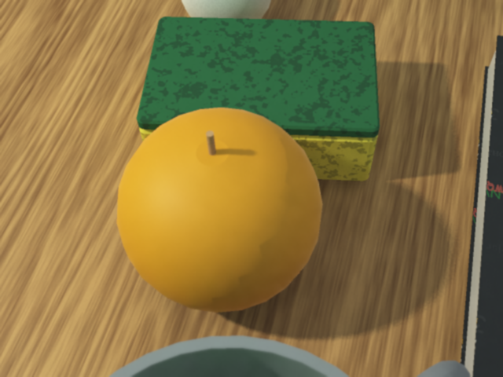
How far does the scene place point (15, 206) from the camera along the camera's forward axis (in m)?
0.29

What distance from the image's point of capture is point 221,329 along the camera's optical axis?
9.94 inches

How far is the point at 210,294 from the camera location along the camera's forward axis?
0.705 ft

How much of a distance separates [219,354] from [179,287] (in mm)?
66

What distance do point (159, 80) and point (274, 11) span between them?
0.11 metres

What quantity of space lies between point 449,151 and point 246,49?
0.11m

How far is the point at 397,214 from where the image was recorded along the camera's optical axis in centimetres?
28.0

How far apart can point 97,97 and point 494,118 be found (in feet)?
0.64

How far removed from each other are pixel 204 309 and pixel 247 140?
65mm

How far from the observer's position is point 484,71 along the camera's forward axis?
327 millimetres

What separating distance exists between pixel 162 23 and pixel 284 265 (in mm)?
143

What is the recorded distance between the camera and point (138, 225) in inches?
8.41

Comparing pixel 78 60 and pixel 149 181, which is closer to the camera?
pixel 149 181

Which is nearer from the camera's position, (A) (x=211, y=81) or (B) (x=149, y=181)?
(B) (x=149, y=181)

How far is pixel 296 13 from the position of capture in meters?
0.36

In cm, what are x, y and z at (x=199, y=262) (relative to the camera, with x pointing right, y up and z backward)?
(-1.7, -2.5, -20.7)

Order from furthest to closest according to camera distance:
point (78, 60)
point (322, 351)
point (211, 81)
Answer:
point (78, 60), point (211, 81), point (322, 351)

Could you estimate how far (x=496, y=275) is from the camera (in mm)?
238

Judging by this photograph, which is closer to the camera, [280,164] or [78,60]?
[280,164]

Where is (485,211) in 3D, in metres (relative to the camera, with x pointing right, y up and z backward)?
(0.095, -0.009, -0.253)

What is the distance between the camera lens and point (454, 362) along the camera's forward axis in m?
0.17

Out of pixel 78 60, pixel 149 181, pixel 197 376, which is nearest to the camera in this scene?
pixel 197 376

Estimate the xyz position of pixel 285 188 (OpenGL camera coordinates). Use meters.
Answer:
(0.012, 0.000, -0.213)
